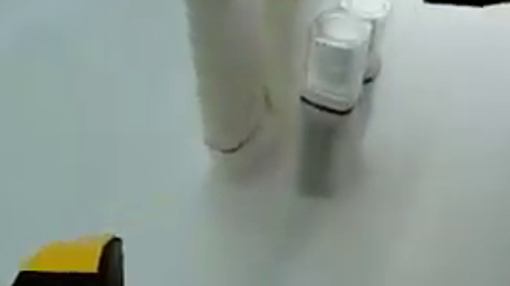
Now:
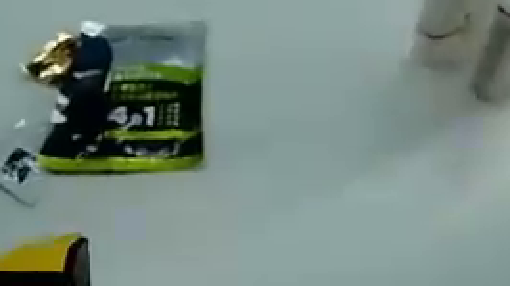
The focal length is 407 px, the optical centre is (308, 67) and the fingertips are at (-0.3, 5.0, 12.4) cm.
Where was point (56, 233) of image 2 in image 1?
out of view
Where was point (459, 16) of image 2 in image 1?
[254, 111]
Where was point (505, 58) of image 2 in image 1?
[332, 152]
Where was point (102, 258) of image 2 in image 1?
out of view
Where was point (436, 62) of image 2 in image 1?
[246, 169]
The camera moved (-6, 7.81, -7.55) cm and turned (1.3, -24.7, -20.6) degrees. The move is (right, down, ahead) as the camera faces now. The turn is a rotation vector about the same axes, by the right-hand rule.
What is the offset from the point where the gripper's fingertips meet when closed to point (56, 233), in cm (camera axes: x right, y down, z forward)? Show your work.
In image 1: out of view, so can't triangulate
Depth by eye ≈ 19.0 cm
Right of the camera ≈ -14.7 cm
Down from the camera ≈ 9.7 cm
Offset = (right, down, depth) − fingertips = (-14.7, 9.7, 19.0) − (-0.3, 5.0, 12.4) = (-14.4, 4.7, 6.6) cm
Between the fingers? no
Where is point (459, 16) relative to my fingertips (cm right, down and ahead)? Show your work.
In image 1: (254, 111)
Lens distortion: small
Corrected for the turn = (254, 111) rotated by (-1.3, 24.7, 20.6) degrees = (415, 131)
Parallax in y = 131 − 16 = 115 px
Pixels from centre = 131 − 67 = 64 px
Depth = (focal length × move down − pixels from centre × move ahead) ÷ parallax = (407 × 7.81 − 64 × (-7.55)) ÷ 115 = (3178.67 − (-483.2)) ÷ 115 = 3661.87 ÷ 115 = 31.8 cm
Right of the camera ≈ 12.5 cm
Down from the camera ≈ -4.2 cm
Offset = (right, down, depth) − fingertips = (12.5, -4.2, 31.8) − (-0.3, 5.0, 12.4) = (12.8, -9.2, 19.4) cm
Between the fingers? no
